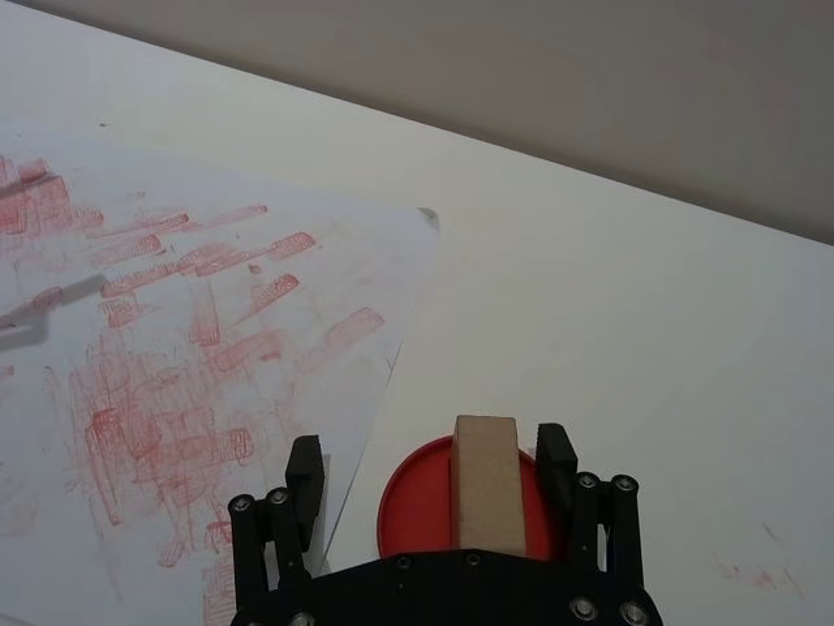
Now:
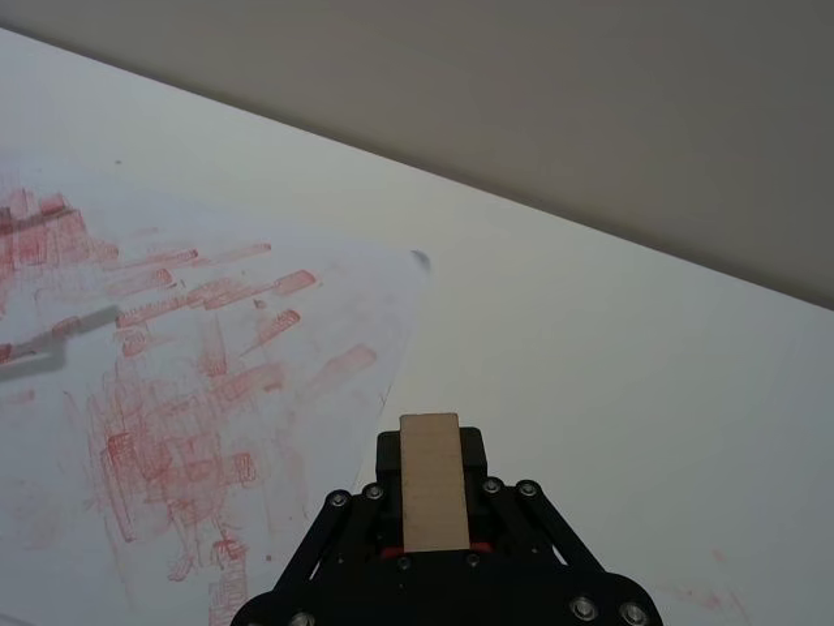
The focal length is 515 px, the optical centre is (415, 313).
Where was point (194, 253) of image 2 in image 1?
[185, 218]
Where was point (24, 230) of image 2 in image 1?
[3, 198]
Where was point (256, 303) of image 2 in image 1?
[251, 268]
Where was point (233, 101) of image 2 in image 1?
[225, 59]
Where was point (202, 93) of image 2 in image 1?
[192, 53]
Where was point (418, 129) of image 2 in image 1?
[423, 79]
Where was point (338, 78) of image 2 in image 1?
[334, 26]
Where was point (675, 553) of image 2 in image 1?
[719, 527]
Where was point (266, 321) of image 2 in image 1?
[262, 287]
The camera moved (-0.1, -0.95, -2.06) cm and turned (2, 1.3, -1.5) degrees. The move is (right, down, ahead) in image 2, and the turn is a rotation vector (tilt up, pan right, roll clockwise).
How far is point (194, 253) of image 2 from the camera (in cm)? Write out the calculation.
Same point in image 1: (185, 218)
Lens distortion: small
Corrected for the turn = (185, 218) rotated by (-2, -1.3, 1.5) degrees = (175, 229)
Disparity in y = 229 - 253 = -24 px
Pixels from centre = 229 - 313 = -84 px
Depth = (focal length · move down - pixels from centre · move ahead) / disparity = (515 · (-0.95) - (-84) · (-2.06)) / (-24) = (-489.25 - 173.04) / (-24) = -662.29 / (-24) = 27.6 cm
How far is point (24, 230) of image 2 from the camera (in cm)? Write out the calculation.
Same point in image 1: (3, 198)
Lens distortion: small
Corrected for the turn = (3, 198) rotated by (-2, -1.3, 1.5) degrees = (-10, 204)
Disparity in x = -10 - 24 = -34 px
Pixels from centre = -10 - 415 = -425 px
Depth = (focal length · move right - pixels from centre · move ahead) / disparity = (515 · (-0.1) - (-425) · (-2.06)) / (-34) = (-51.5 - 875.5) / (-34) = -927 / (-34) = 27.3 cm
